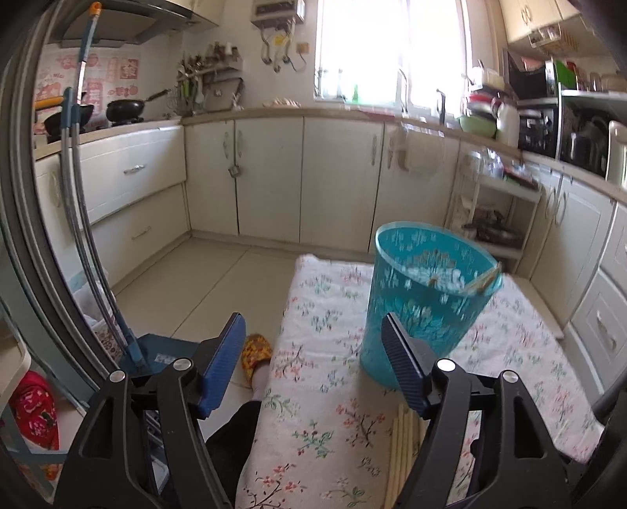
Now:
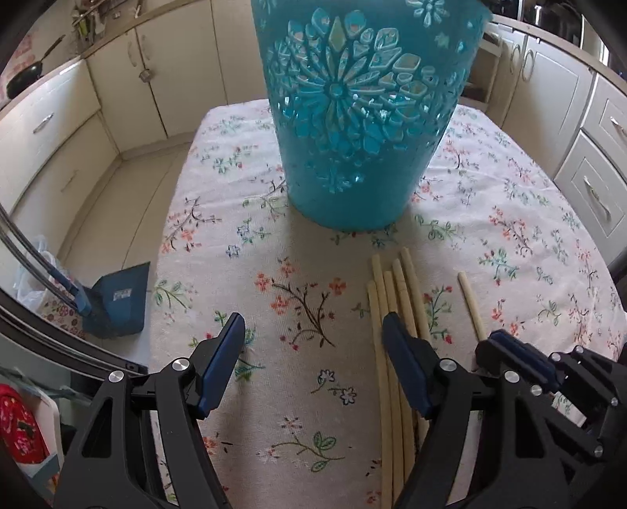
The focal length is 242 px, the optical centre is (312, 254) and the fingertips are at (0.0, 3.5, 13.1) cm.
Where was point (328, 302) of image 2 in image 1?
[374, 425]
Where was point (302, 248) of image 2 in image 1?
[365, 394]
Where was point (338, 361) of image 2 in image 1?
[373, 455]
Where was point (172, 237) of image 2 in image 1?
[283, 368]
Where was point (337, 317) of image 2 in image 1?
[377, 434]
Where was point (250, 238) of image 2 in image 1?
[335, 382]
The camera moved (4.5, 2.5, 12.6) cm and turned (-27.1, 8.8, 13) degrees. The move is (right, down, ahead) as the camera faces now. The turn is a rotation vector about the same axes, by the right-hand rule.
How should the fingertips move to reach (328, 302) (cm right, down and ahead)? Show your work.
Same point in image 1: (374, 425)
Lens distortion: too large to triangulate
Depth ≈ 13.6 cm
Right of the camera = (x − centre x) × depth ÷ focal length = (328 − 312) × 13.6 ÷ 242 = 0.9 cm
Down from the camera = (y − centre y) × depth ÷ focal length = (302 − 254) × 13.6 ÷ 242 = 2.7 cm
Offset = (right, down, depth) − fingertips = (0.9, 2.7, 13.6) − (0.0, 3.5, 13.1) = (0.9, -0.8, 0.5) cm
If I closed now, would that point be between the fingertips? maybe
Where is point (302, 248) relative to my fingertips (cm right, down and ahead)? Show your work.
Same point in image 1: (365, 394)
Lens distortion: too large to triangulate
Depth ≈ 15.8 cm
Right of the camera = (x − centre x) × depth ÷ focal length = (302 − 312) × 15.8 ÷ 242 = -0.7 cm
Down from the camera = (y − centre y) × depth ÷ focal length = (248 − 254) × 15.8 ÷ 242 = -0.4 cm
Offset = (right, down, depth) − fingertips = (-0.7, -0.4, 15.8) − (0.0, 3.5, 13.1) = (-0.7, -3.9, 2.7) cm
If I closed now, would that point be between the fingertips? no
